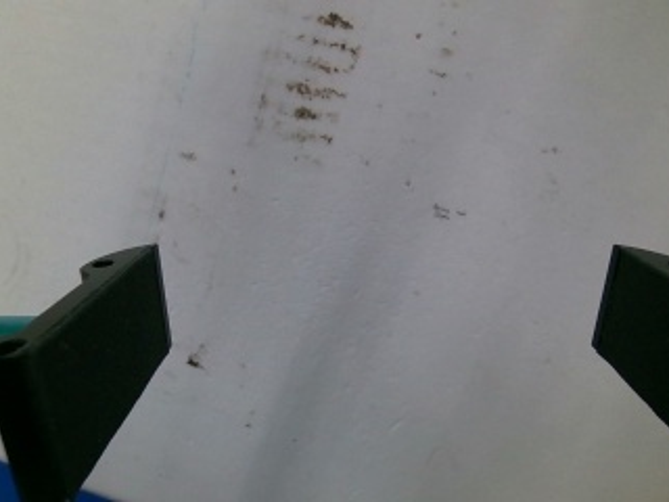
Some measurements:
measured depth of the surface at (454, 471) - 22.9 centimetres.
measured depth of the surface at (362, 356) - 22.6 centimetres.
measured depth of the surface at (511, 287) - 22.0 centimetres.
measured depth of the surface at (494, 21) - 21.1 centimetres.
